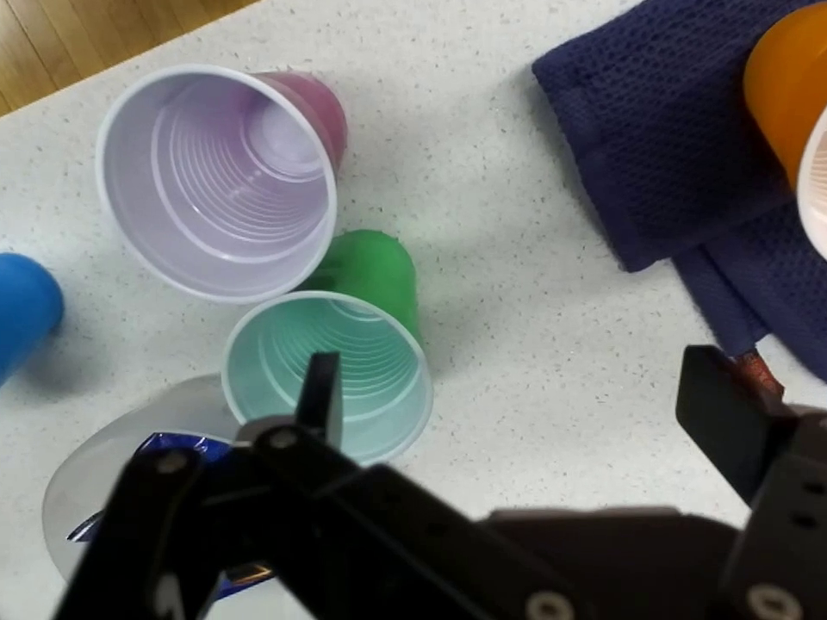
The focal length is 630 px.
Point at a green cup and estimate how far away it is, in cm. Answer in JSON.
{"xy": [362, 294], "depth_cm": 26.6}
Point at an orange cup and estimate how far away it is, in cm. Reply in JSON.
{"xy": [817, 46], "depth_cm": 24.2}
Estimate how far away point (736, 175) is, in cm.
32.2
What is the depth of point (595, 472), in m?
0.427
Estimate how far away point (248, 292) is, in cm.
25.6
